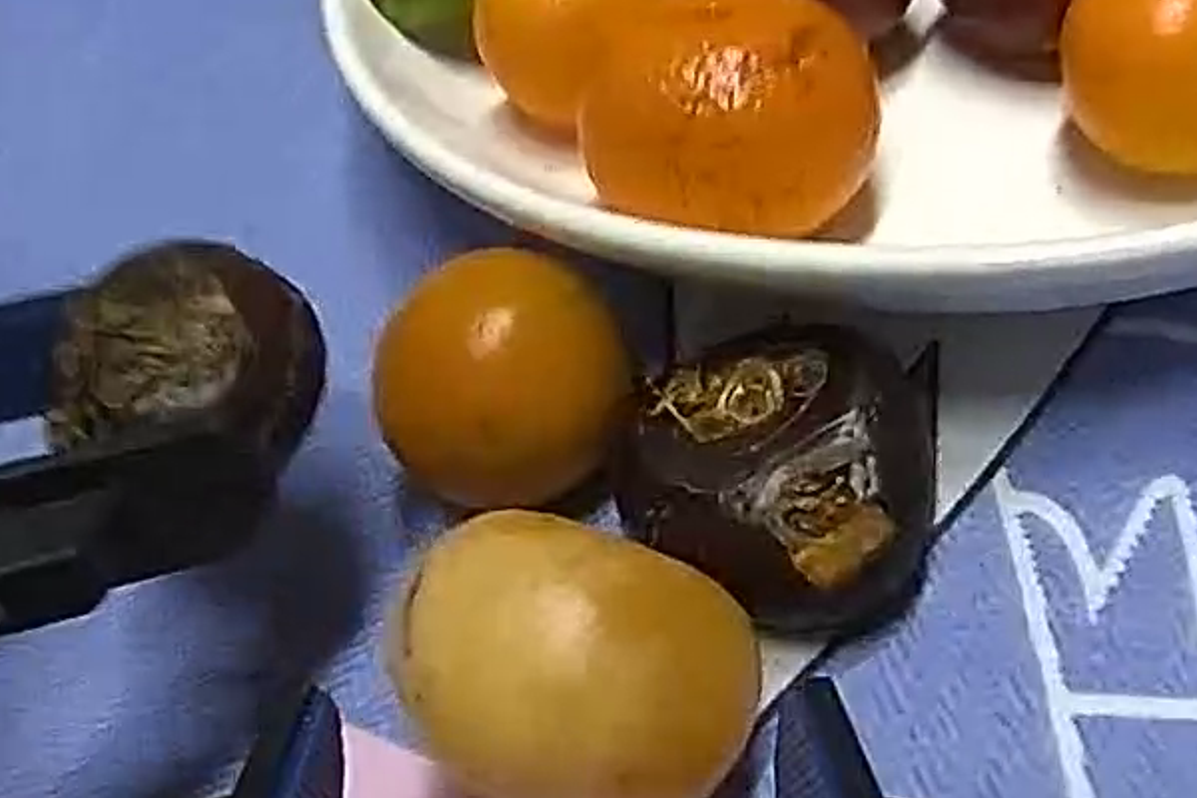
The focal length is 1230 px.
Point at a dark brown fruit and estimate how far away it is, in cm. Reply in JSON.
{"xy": [771, 459], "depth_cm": 15.0}
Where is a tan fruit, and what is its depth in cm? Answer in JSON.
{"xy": [571, 677], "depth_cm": 12.6}
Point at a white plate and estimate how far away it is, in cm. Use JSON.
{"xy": [992, 208], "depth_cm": 18.5}
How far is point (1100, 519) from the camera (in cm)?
15.5
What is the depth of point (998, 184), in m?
0.188
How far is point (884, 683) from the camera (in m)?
0.150
